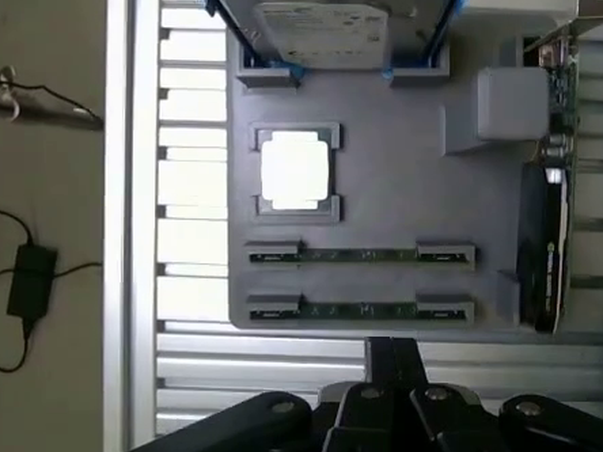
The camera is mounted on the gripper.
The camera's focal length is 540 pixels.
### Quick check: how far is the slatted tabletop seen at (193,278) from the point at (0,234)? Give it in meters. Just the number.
1.095

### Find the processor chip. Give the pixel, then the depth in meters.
(296,170), 0.339 m

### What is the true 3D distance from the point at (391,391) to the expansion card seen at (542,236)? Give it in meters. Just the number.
0.195

